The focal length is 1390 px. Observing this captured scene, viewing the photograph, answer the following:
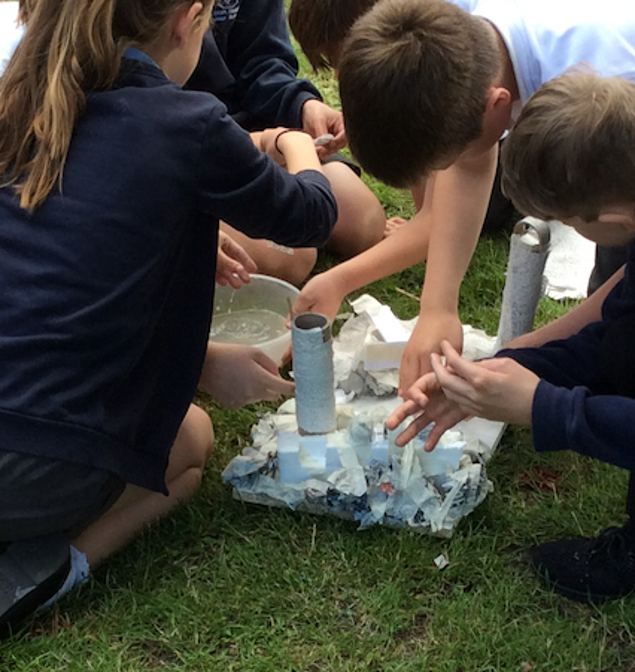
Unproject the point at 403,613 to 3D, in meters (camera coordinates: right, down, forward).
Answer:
(0.14, 0.46, 2.36)

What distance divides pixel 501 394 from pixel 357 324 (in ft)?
2.85

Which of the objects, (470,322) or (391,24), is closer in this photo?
(391,24)

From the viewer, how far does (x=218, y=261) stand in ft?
8.67

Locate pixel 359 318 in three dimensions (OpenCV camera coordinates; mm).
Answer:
(90, -40, 2966)

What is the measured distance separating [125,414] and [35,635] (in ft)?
1.34

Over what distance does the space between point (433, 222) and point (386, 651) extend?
78cm

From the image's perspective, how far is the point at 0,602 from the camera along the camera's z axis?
7.45ft

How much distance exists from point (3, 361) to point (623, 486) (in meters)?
1.14

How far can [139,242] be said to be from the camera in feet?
7.02

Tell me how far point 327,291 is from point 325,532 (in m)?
0.46

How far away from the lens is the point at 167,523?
8.34 feet

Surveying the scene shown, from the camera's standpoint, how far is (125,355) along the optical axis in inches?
86.6

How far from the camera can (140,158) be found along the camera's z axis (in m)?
2.12

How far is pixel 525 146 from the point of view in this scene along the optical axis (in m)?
1.91

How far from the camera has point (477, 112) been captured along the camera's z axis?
217 cm

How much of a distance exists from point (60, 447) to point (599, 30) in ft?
3.58

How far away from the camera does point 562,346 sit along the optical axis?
2.29 metres

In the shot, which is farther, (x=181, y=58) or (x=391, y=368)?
(x=391, y=368)

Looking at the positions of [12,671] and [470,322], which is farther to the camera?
[470,322]

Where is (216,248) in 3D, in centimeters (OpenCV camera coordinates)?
(-17, -15, 238)
